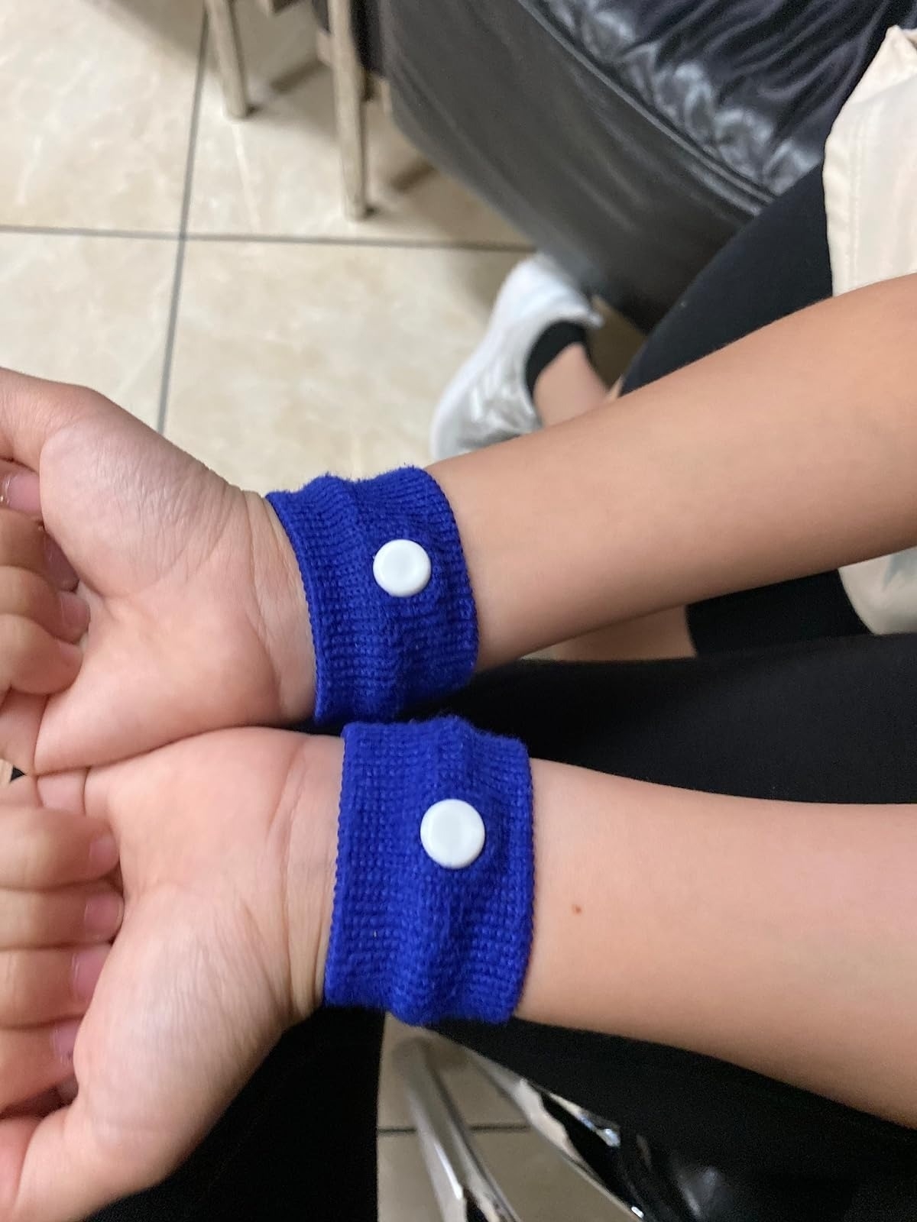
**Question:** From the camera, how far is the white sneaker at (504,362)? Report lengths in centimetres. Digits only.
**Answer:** 82.7

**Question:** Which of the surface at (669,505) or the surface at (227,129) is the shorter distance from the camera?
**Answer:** surface at (669,505)

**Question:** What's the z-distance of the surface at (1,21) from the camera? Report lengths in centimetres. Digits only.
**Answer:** 92.1

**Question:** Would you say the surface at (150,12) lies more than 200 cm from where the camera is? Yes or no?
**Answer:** no

